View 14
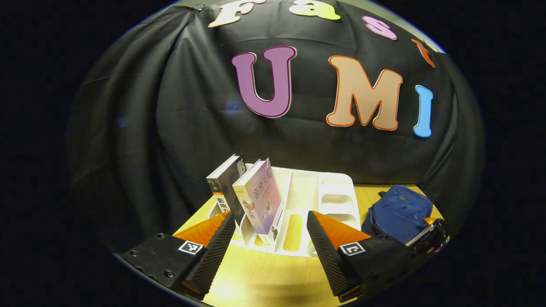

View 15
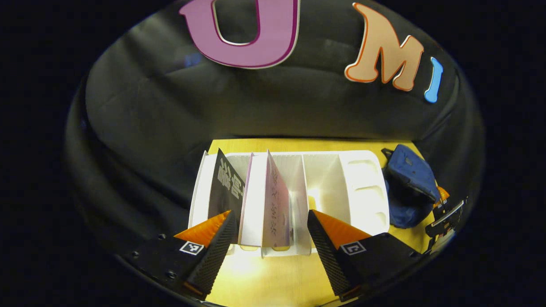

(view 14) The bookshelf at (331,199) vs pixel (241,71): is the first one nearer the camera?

Yes.

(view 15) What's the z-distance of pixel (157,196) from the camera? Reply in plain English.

It's about 43.3 centimeters away.

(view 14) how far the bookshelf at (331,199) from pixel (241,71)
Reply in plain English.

Straight line: 57.4 centimeters.

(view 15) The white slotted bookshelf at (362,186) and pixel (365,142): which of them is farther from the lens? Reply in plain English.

Pixel (365,142).

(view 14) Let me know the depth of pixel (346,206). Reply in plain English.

Close to 28.9 centimeters.

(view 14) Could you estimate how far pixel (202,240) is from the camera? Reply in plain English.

Pixel (202,240) sits about 7.6 centimeters away.

